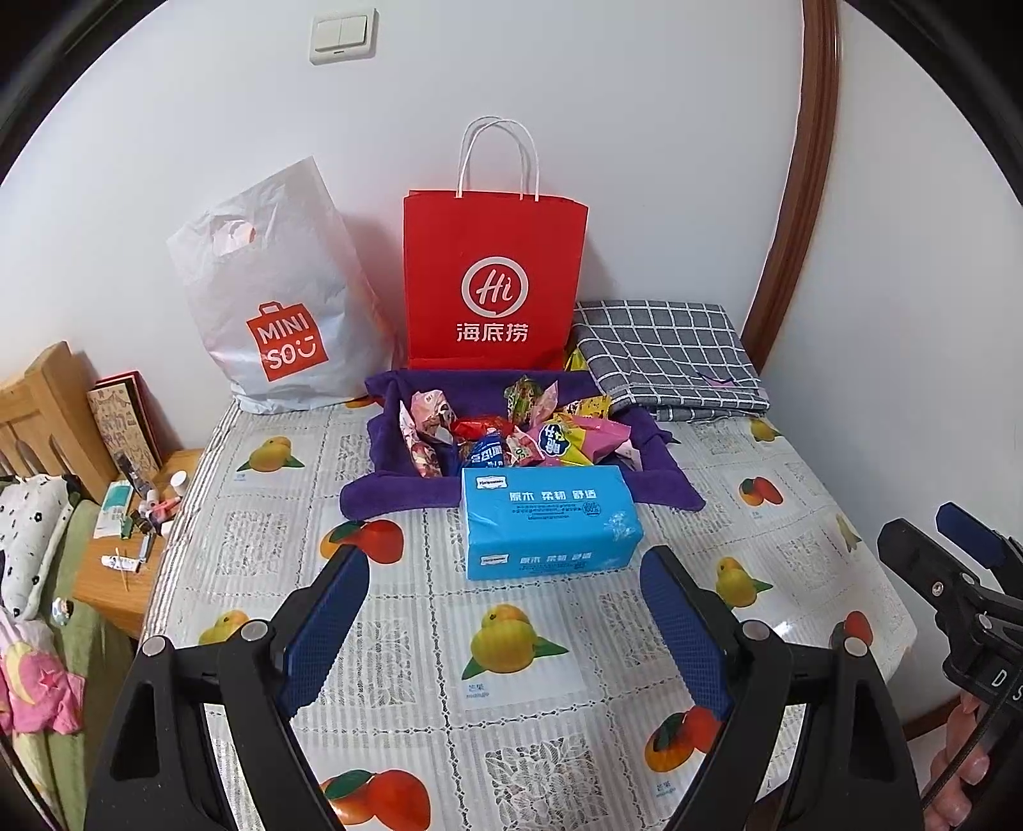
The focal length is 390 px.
**Question:** When you look at this photo, can you tell me which of the two, the purple cloth at x=392, y=486 or the blue tissue pack at x=527, y=520, is positioned farther away from the camera that took it? Answer in a sentence.
**Answer:** Seen from the camera, of the purple cloth at x=392, y=486 and the blue tissue pack at x=527, y=520 the further one is the purple cloth.

**Question:** Width of the blue tissue pack at x=527, y=520 please. Answer in a sentence.
**Answer:** From the image, the width of the blue tissue pack at x=527, y=520 is estimated at 9.9 cm.

**Question:** the grey checked cloth at x=672, y=358 or the white plastic bag at x=282, y=301 nearer to camera
Answer in a sentence.
**Answer:** Between the grey checked cloth at x=672, y=358 and the white plastic bag at x=282, y=301, the one closer to the camera is the white plastic bag.

